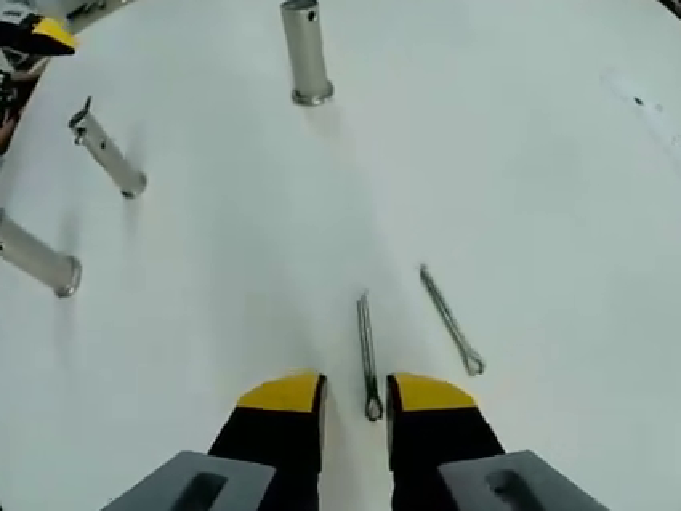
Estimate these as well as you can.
how far behind the cotter pin located at (364, 343), depth-wise, is pixel (197, 13)?
(1) 41.6 cm (2) 13.4 cm (3) 23.6 cm (4) 7.6 cm
-> (2)
I'd like to know the distance between pixel (154, 276) and the cotter pin located at (364, 343).
(1) 32.9 cm (2) 18.7 cm (3) 10.6 cm
-> (3)
Checking: how far is pixel (234, 402) from my camera right now?
(1) 20.4 cm (2) 12.6 cm
-> (2)
distance camera pixel (510, 34)
(1) 57.6 cm (2) 35.3 cm (3) 93.9 cm (4) 21.7 cm
-> (4)
How far into the scene is pixel (154, 276), counting from the camera?
(1) 24.8 cm (2) 15.1 cm (3) 40.9 cm (4) 67.4 cm
-> (2)
